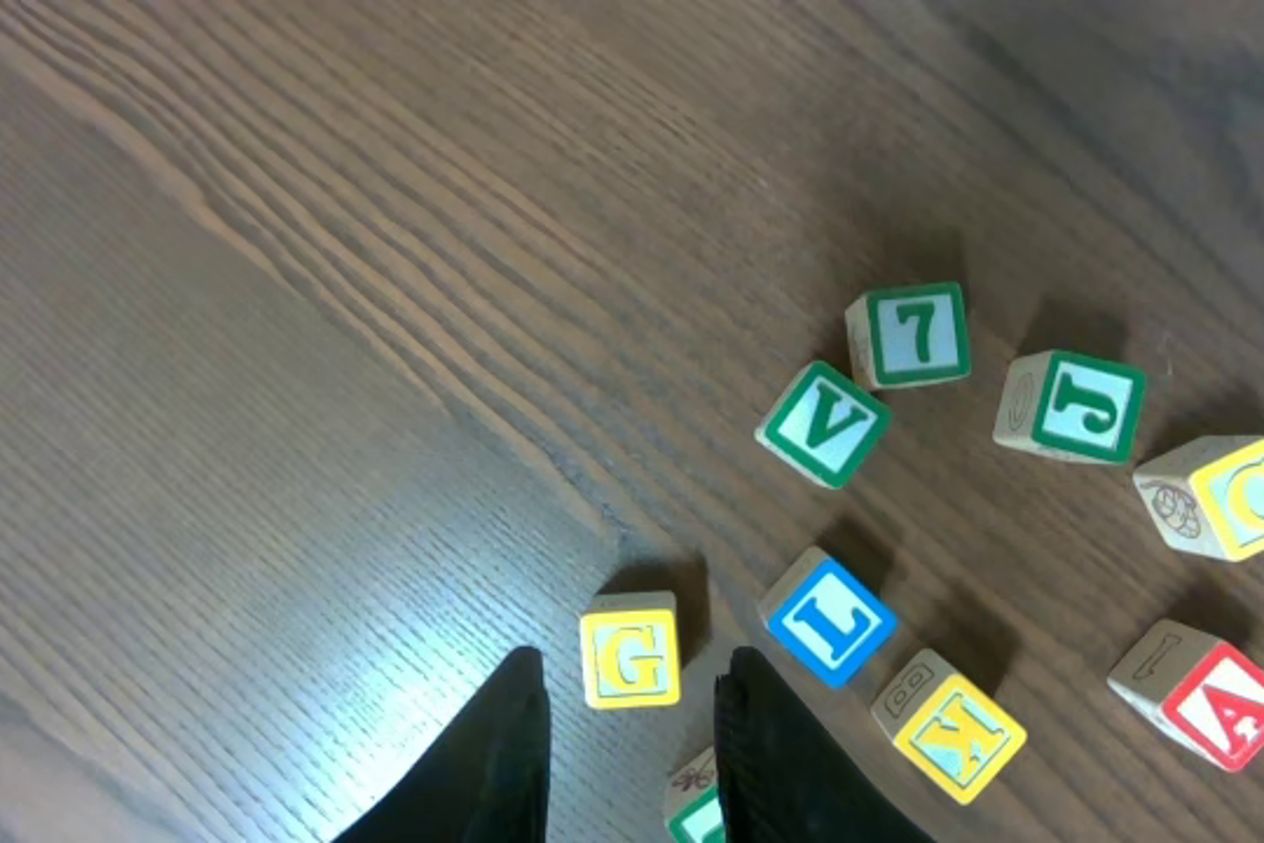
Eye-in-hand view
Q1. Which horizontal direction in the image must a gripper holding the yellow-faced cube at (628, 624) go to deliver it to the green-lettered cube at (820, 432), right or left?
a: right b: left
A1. a

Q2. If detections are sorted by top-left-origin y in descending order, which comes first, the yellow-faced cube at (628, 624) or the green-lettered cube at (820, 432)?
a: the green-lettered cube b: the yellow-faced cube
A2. b

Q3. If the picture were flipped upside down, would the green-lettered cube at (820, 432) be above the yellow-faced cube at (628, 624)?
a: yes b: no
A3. b

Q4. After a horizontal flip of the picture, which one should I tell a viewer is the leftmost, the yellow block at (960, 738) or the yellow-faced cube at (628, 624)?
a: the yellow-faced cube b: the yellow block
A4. b

